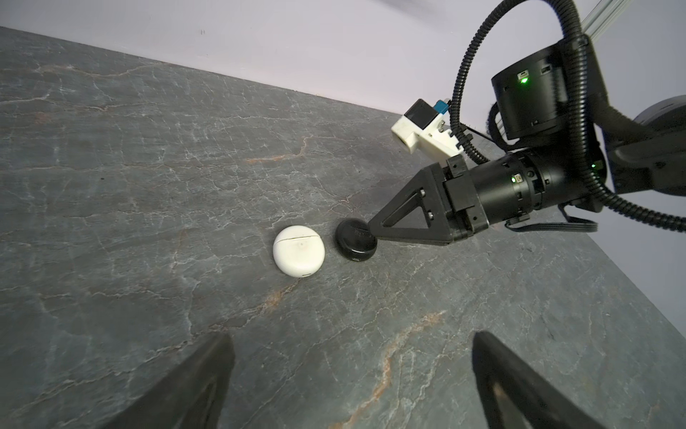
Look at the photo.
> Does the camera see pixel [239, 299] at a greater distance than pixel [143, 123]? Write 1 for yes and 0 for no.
0
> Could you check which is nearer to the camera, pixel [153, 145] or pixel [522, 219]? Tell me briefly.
Looks like pixel [522, 219].
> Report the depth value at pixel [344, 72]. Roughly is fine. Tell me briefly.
Roughly 479mm.
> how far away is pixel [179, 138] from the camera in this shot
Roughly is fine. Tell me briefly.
Its depth is about 281mm.
